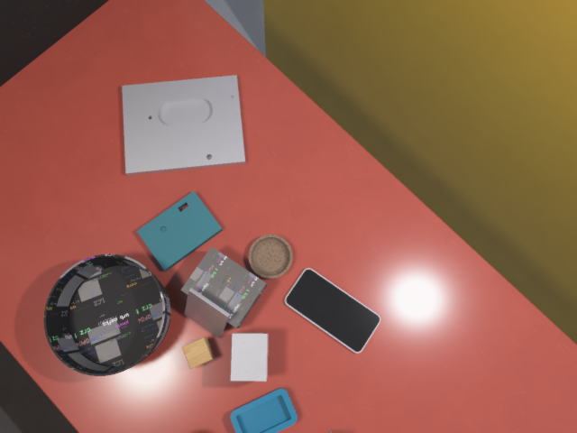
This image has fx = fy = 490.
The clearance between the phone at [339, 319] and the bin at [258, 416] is 10 cm.
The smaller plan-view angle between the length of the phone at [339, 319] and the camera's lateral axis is 35°.
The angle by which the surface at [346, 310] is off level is 0°.
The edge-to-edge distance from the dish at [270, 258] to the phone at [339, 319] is 2 cm.
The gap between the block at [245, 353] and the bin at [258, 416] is 2 cm.
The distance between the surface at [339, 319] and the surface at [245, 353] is 16 cm.
